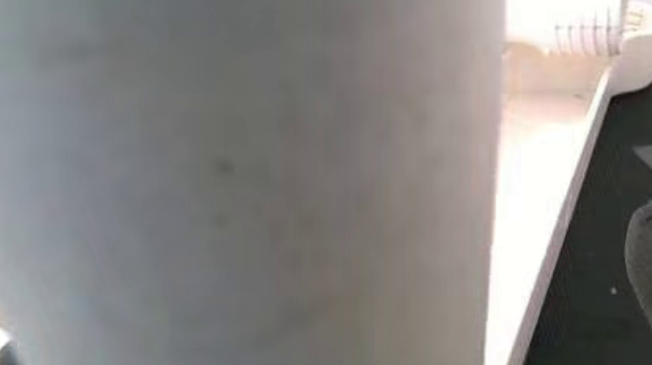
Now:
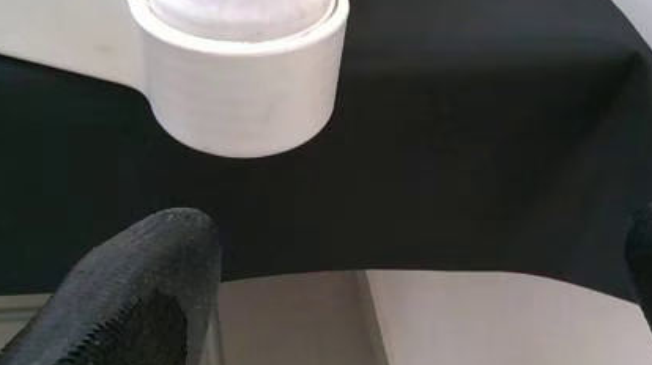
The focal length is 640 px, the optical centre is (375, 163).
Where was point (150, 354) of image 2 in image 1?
on the gripper
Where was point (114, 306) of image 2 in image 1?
on the gripper
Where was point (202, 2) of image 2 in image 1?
out of view
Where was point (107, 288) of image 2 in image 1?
on the gripper
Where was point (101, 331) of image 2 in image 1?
on the gripper
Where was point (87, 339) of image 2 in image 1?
on the gripper
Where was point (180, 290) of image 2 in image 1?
on the gripper
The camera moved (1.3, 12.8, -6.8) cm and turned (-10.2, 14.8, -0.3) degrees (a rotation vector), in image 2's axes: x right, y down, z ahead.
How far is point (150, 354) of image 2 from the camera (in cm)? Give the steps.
Match in image 1: it moves with the camera, so can't triangulate
Estimated depth ≈ 7.2 cm
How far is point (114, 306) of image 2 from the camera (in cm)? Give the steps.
Match in image 1: it moves with the camera, so can't triangulate
Estimated depth ≈ 6.8 cm
